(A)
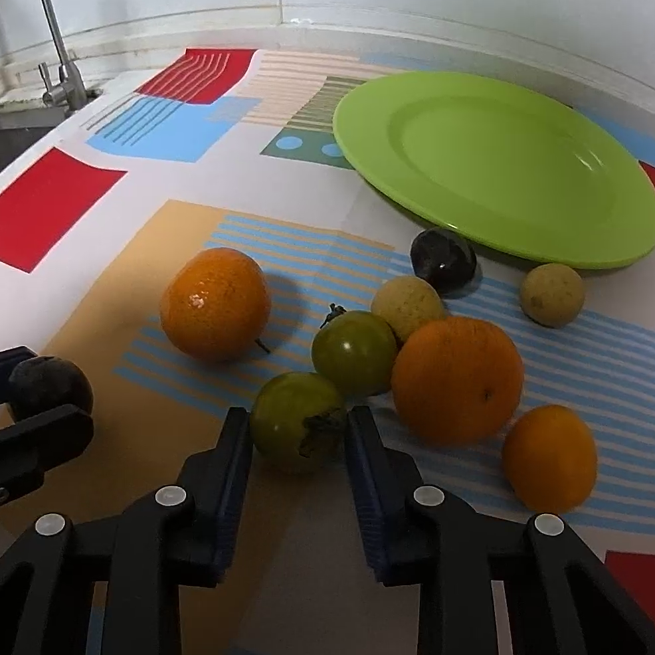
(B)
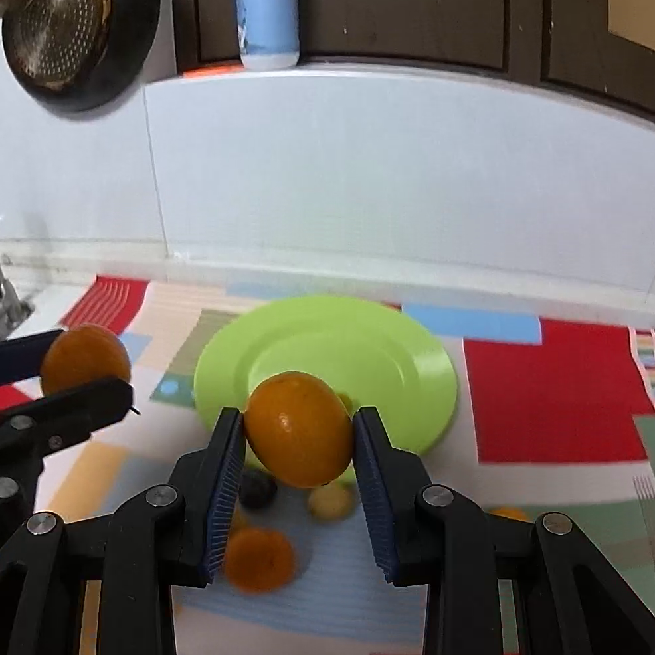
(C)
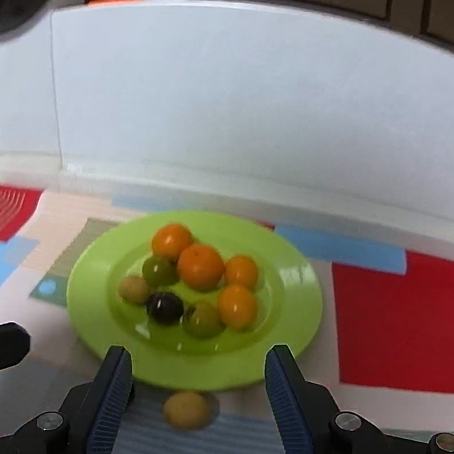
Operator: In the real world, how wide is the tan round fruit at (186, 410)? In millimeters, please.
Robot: Approx. 31 mm.
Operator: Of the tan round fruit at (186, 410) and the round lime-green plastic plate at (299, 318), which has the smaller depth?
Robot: The tan round fruit.
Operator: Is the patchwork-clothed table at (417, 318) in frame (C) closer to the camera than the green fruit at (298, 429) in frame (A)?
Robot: Nope.
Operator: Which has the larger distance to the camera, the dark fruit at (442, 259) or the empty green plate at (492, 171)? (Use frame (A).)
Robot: The empty green plate.
